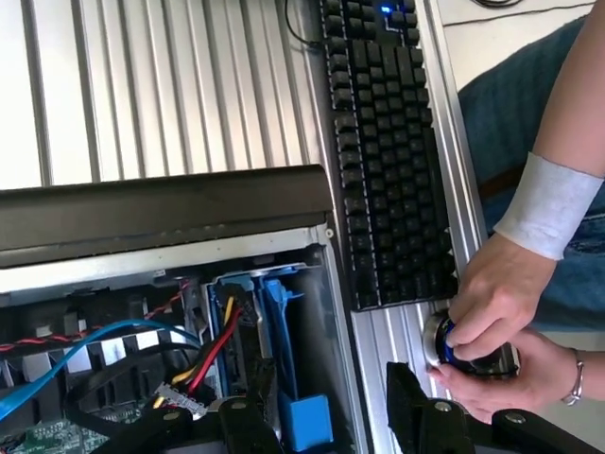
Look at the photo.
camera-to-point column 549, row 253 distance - 33.7 centimetres.
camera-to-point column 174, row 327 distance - 23.5 centimetres.
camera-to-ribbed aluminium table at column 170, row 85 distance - 36.9 centimetres.
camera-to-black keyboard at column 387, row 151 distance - 39.2 centimetres.
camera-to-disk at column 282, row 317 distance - 23.2 centimetres.
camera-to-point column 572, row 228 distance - 33.7 centimetres.
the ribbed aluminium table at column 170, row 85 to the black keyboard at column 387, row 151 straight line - 23.0 centimetres.
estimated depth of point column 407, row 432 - 10.1 centimetres.
